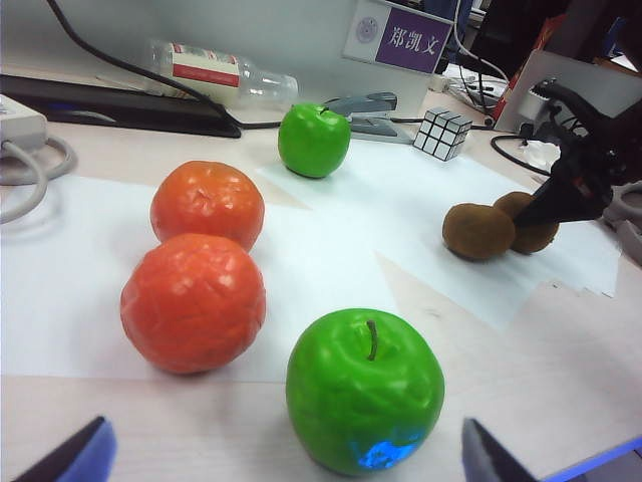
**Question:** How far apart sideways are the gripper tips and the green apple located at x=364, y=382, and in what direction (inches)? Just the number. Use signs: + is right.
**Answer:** +1.0

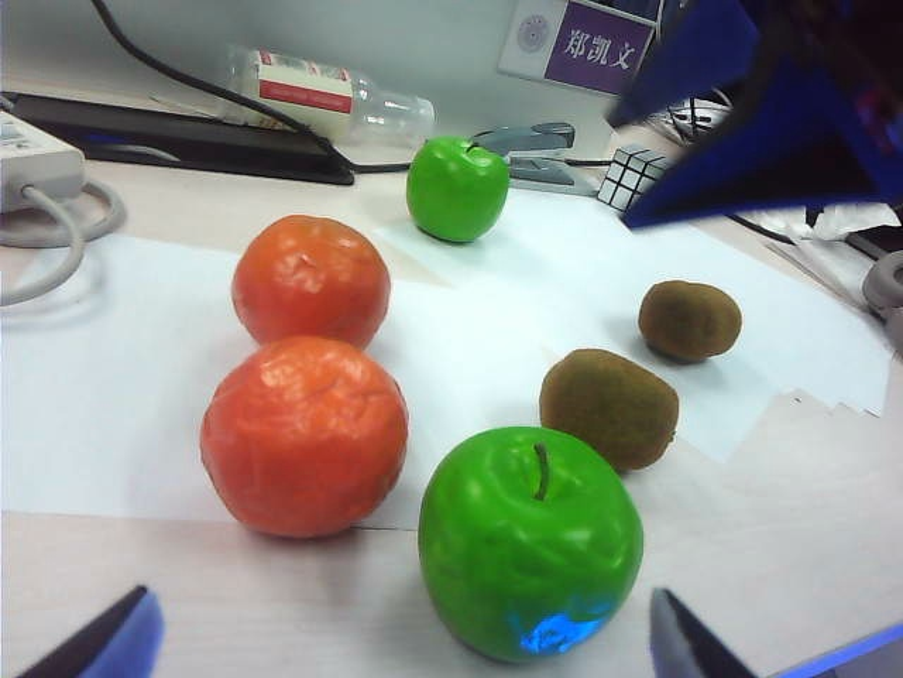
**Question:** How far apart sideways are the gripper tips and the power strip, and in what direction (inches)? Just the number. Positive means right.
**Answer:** -9.0

